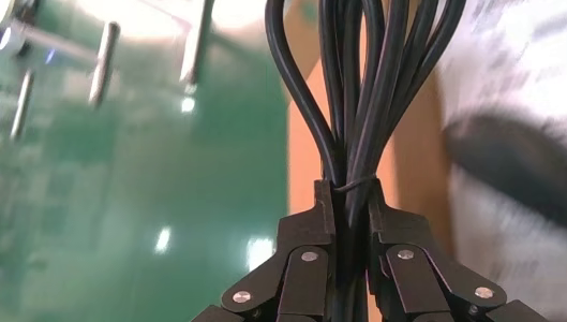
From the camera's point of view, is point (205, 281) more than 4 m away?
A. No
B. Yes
A
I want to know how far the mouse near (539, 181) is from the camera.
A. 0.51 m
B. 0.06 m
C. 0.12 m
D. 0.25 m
D
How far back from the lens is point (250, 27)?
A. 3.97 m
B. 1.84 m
B
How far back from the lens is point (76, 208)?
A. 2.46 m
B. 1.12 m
A
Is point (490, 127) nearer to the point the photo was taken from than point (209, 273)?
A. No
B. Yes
B
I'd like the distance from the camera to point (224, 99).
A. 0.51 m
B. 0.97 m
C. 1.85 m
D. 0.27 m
C
